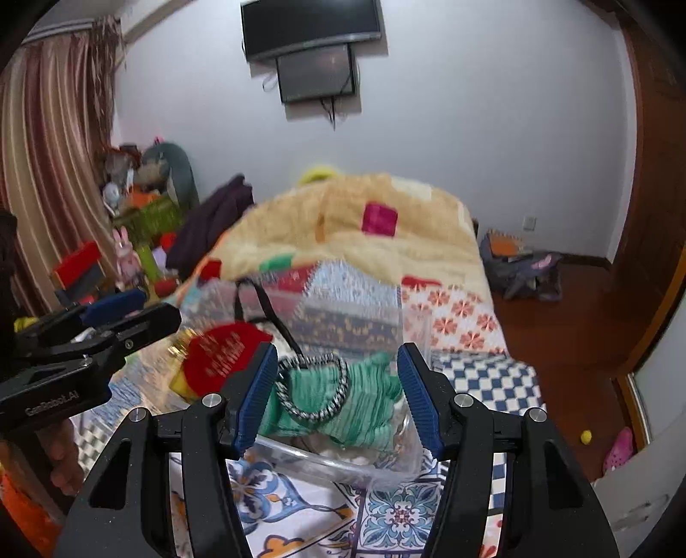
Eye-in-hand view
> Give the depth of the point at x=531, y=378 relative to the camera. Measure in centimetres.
In this image, the depth of the point at x=531, y=378 is roughly 23.8 cm.
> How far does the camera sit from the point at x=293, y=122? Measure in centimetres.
In this image, the depth of the point at x=293, y=122 is roughly 126.2 cm.
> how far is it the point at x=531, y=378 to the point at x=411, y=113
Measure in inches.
The 3D distance between the point at x=531, y=378 and the point at x=411, y=113 comes to 52.5 in.
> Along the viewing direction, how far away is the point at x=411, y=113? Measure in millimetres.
The point at x=411, y=113 is at a depth of 1116 mm.
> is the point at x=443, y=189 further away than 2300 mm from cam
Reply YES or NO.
NO
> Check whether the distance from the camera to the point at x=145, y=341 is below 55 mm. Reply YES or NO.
NO
